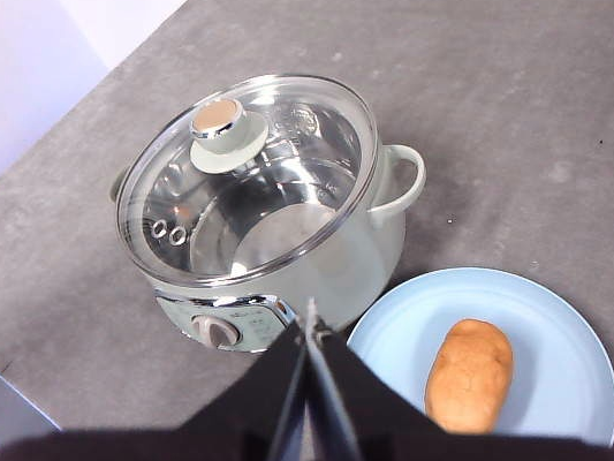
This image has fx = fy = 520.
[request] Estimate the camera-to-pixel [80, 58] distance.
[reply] 59.5 inches or so.
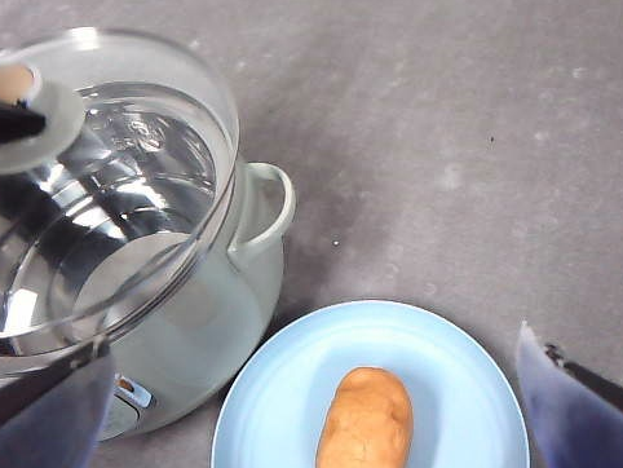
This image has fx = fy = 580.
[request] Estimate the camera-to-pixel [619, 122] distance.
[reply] 19.4 inches or so.
